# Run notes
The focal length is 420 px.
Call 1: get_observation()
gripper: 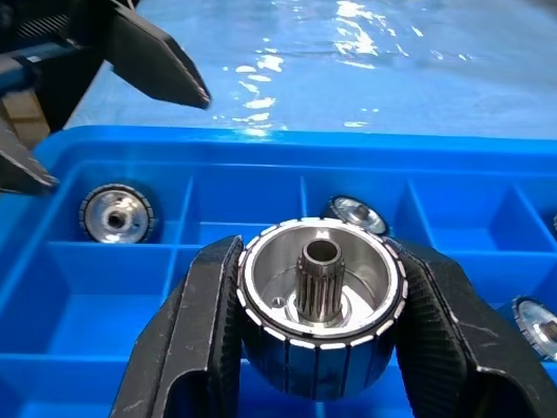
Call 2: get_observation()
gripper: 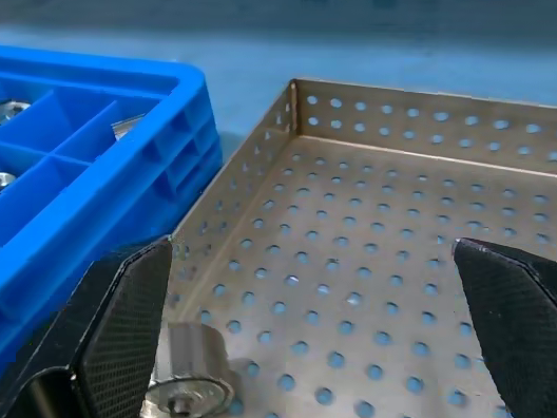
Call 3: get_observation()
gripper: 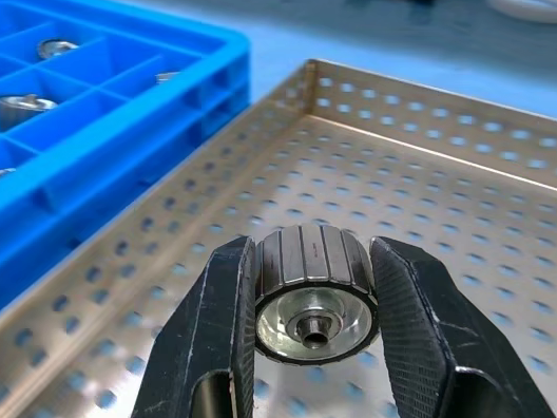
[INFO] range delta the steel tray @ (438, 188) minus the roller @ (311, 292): 15 cm
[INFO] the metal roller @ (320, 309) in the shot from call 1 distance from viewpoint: 8 cm
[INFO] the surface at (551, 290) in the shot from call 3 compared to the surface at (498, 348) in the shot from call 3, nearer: the surface at (498, 348) in the shot from call 3
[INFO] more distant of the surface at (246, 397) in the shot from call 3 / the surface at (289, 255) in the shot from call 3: the surface at (289, 255) in the shot from call 3
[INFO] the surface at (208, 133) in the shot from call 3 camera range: 23 cm
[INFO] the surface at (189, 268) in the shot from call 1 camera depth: 8 cm
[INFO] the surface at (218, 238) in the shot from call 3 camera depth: 20 cm
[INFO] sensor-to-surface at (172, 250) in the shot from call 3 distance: 19 cm
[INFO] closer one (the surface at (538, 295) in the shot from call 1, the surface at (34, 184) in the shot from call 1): the surface at (34, 184) in the shot from call 1
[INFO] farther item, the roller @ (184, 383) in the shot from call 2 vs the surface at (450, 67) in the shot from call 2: the surface at (450, 67) in the shot from call 2
